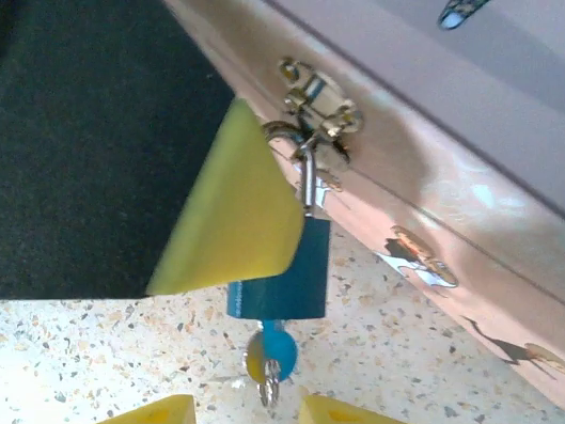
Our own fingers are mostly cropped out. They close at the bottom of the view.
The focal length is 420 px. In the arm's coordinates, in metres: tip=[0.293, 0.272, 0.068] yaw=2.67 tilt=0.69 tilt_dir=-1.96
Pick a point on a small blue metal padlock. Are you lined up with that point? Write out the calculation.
Small blue metal padlock: at (278, 280)
Spot straight below the gripper: (257, 393)
Gap right in the picture ≈ 0.008 m
Gap up in the picture ≈ 0.031 m
Picture right, in the arm's axes = (cos(yaw), sin(yaw)) = (cos(2.67), sin(2.67)) = (-0.891, 0.454)
Picture up, in the arm's axes = (-sin(yaw), cos(yaw)) = (-0.454, -0.891)
Move = gap right × picture right + gap up × picture up = 0.008 × (-0.891, 0.454) + 0.031 × (-0.454, -0.891) = (-0.021, -0.024) m
Goal = tip + move = (0.293, 0.272) + (-0.021, -0.024) = (0.272, 0.248) m
Distance to move = √((-0.021)² + (-0.024)²) = 0.032 m
Lined up (within 0.02 m)? 0.032 ≥ 0.02, so no
